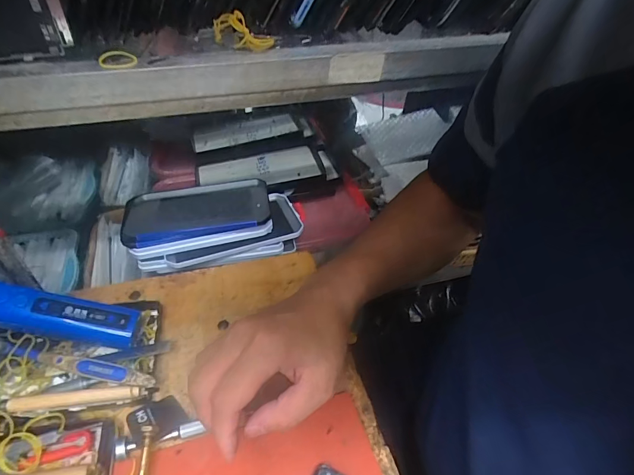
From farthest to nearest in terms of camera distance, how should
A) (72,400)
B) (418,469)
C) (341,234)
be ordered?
1. (341,234)
2. (418,469)
3. (72,400)

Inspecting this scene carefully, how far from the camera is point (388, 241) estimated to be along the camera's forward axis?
0.37 m

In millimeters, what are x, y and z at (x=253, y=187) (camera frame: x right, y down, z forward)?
(-87, -68, 499)

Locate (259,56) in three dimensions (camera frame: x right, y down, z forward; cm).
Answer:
(-4.7, -14.8, 30.2)

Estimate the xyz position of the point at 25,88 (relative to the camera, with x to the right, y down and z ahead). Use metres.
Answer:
(-0.210, -0.107, 0.255)

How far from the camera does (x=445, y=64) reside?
1.132 feet

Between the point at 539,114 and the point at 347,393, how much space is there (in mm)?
261

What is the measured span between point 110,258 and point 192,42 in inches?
14.84

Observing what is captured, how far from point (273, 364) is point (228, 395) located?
0.113 feet

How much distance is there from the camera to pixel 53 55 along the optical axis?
27.7cm

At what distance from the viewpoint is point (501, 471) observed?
287mm

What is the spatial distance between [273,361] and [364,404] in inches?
5.06

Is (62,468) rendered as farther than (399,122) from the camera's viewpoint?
No

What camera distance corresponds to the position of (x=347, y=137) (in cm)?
74.9

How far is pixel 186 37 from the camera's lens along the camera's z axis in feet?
1.06

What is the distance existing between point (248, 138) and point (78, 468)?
19.82 inches

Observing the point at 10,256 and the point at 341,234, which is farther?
the point at 341,234

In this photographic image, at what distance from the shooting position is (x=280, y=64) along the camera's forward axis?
30.0 centimetres

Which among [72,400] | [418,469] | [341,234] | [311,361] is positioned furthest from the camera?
[341,234]

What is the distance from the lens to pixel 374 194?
723 mm

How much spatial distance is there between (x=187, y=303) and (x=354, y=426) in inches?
8.13

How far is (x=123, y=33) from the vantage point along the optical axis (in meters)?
0.32

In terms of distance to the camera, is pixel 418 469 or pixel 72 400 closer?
pixel 72 400
